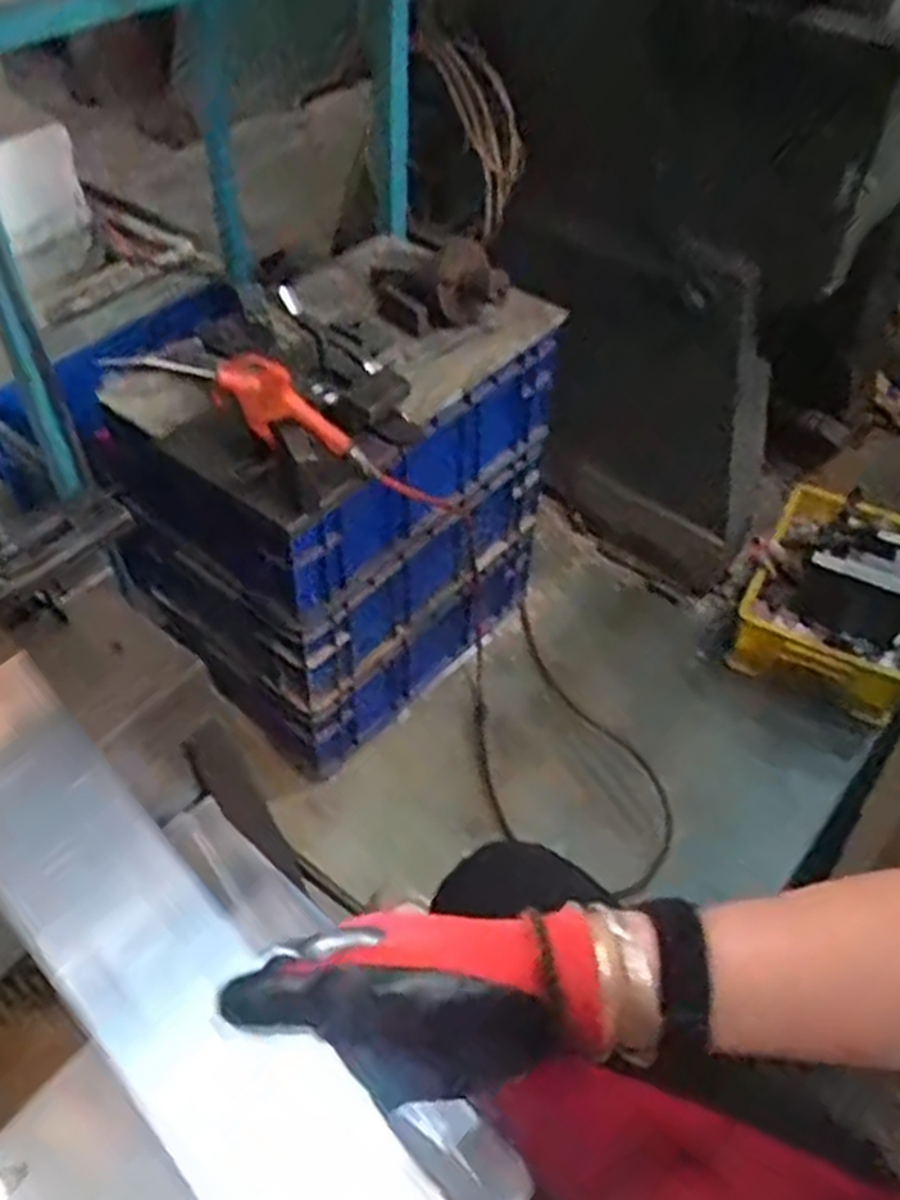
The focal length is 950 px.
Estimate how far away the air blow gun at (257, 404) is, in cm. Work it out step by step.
Endpoints: (126, 359), (385, 481)
Real span: about 26.3 cm
Apparent span = sqrt((385 - 126)^2 + (481 - 359)^2) = 286 px
Depth = focal length * real span / apparent span = 950 * 26.3 / 286 = 87.4 cm
